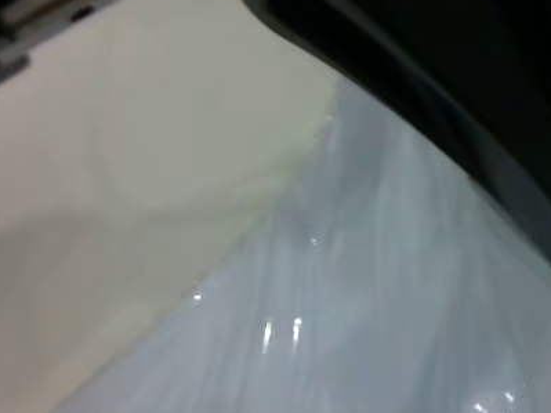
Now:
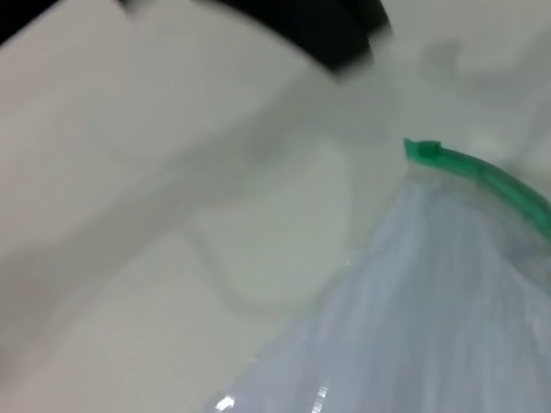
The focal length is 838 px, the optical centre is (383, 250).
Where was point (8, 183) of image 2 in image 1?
[77, 44]
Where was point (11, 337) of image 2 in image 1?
[80, 206]
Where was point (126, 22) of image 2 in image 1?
out of view
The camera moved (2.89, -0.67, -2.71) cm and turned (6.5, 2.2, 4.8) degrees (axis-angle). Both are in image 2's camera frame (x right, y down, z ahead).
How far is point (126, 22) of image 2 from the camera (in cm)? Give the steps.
Match in image 1: out of view, so can't triangulate
Depth by eye ≈ 67.6 cm
